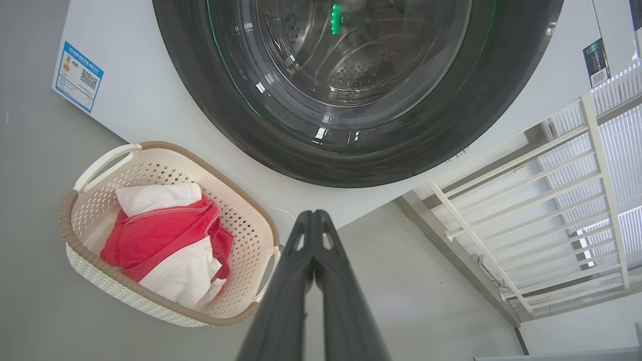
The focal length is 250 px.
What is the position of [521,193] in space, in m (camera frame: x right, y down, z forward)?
(1.212, 0.077, 1.440)

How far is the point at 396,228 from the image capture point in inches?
51.41

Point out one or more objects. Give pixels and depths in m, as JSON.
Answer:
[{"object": "white barred railing", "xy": [553, 199], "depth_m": 1.422}]

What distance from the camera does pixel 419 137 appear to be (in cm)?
39.2

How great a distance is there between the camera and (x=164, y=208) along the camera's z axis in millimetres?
401

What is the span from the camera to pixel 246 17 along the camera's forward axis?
0.354 m

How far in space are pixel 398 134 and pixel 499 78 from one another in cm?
15.0

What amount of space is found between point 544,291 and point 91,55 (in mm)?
2765

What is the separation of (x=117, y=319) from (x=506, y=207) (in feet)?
6.159

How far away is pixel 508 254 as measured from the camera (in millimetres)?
1704

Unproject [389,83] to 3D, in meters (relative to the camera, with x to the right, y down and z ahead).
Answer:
(0.107, -0.151, 0.387)

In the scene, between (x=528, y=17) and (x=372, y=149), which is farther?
(x=372, y=149)

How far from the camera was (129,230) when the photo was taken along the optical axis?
37.6 cm

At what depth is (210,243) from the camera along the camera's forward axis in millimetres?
422

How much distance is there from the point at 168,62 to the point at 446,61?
0.405 metres

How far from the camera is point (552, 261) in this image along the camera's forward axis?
1650mm

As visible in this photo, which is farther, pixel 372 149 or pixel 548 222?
pixel 548 222
